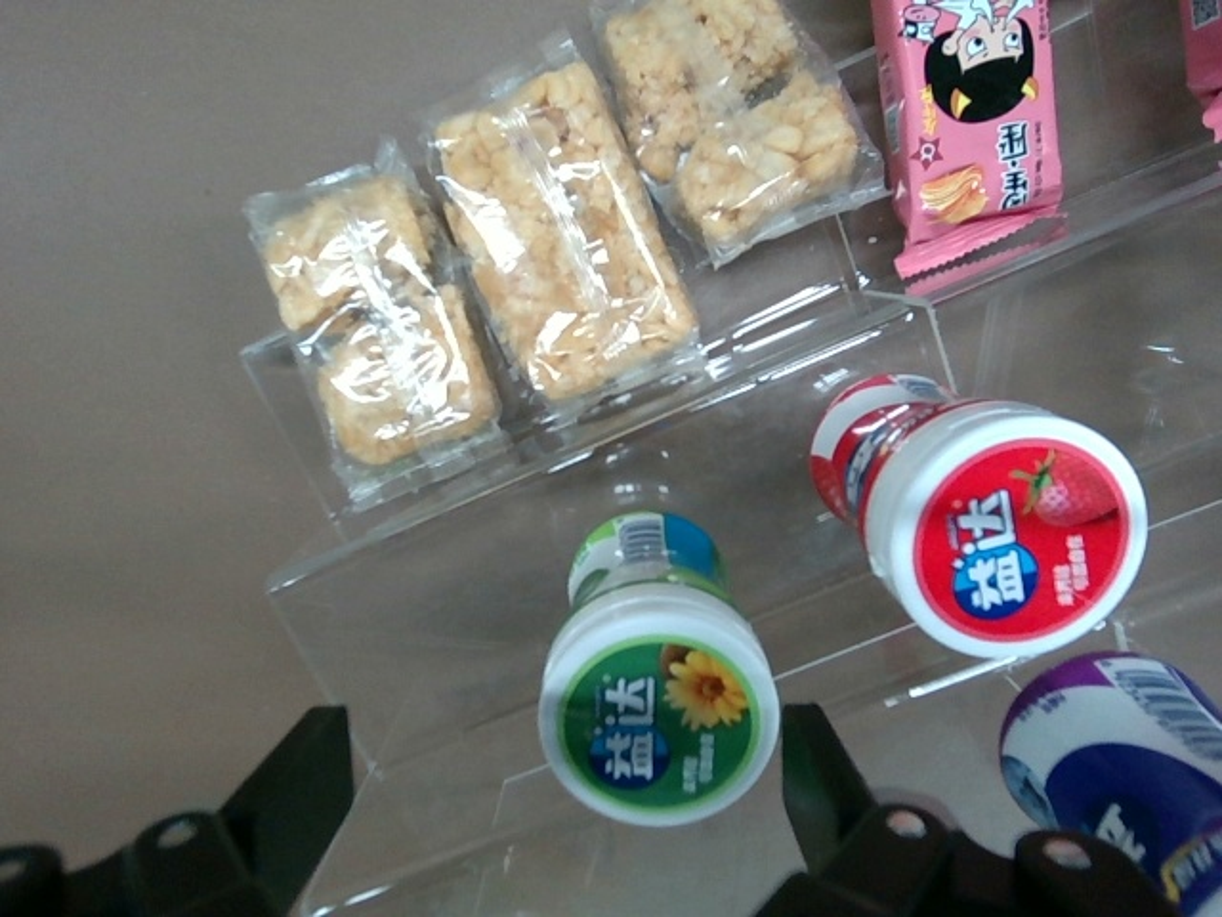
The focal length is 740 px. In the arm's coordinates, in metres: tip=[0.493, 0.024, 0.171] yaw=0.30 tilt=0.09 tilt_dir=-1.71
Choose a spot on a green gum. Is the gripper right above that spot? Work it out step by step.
Green gum: pixel (659, 698)
Where the gripper would land: (577, 686)
Offset right in the image ~ 0.018 m
Offset up in the image ~ -0.002 m
Image right, in the arm's axes = (cos(yaw), sin(yaw)) = (cos(0.30), sin(0.30)) = (0.955, 0.296)
Image up, in the arm's axes = (-sin(yaw), cos(yaw)) = (-0.296, 0.955)
Move = offset right * image right + offset up * image up = 0.018 * (0.955, 0.296) + (-0.002) * (-0.296, 0.955) = (0.018, 0.003) m
New position = tip + move = (0.493, 0.024) + (0.018, 0.003) = (0.511, 0.027) m
Distance to move = sqrt(0.018**2 + 0.003**2) = 0.018 m
Lined up (within 0.02 m)? 0.018 < 0.02, so yes
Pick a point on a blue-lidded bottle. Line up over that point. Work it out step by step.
Blue-lidded bottle: pixel (1117, 755)
Where the gripper would land: (577, 686)
Offset right in the image ~ 0.113 m
Offset up in the image ~ -0.010 m
Image right, in the arm's axes = (cos(yaw), sin(yaw)) = (cos(0.30), sin(0.30)) = (0.955, 0.296)
Image up, in the arm's axes = (-sin(yaw), cos(yaw)) = (-0.296, 0.955)
Move = offset right * image right + offset up * image up = 0.113 * (0.955, 0.296) + (-0.010) * (-0.296, 0.955) = (0.111, 0.024) m
New position = tip + move = (0.493, 0.024) + (0.111, 0.024) = (0.604, 0.048) m
Distance to move = sqrt(0.111**2 + 0.024**2) = 0.114 m
Lined up to begin with (within 0.02 m)? 0.114 >= 0.02, so no
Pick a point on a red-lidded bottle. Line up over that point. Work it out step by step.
Red-lidded bottle: pixel (1003, 526)
Where the gripper would land: (577, 686)
Offset right in the image ~ 0.091 m
Offset up in the image ~ 0.037 m
Image right, in the arm's axes = (cos(yaw), sin(yaw)) = (cos(0.30), sin(0.30)) = (0.955, 0.296)
Image up, in the arm's axes = (-sin(yaw), cos(yaw)) = (-0.296, 0.955)
Move = offset right * image right + offset up * image up = 0.091 * (0.955, 0.296) + 0.037 * (-0.296, 0.955) = (0.076, 0.062) m
New position = tip + move = (0.493, 0.024) + (0.076, 0.062) = (0.569, 0.086) m
Distance to move = sqrt(0.076**2 + 0.062**2) = 0.098 m
Lined up to begin with (within 0.02 m)? 0.098 >= 0.02, so no
